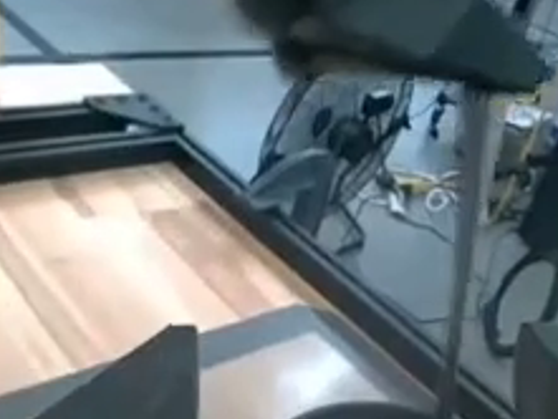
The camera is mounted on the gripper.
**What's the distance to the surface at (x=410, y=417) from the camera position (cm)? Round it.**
36

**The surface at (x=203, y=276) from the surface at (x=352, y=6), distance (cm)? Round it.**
31

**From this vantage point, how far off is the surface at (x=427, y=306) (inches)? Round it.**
83

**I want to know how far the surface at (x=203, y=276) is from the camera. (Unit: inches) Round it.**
21

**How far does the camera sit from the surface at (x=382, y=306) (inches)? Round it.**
21

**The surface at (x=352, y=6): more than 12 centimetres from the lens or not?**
yes

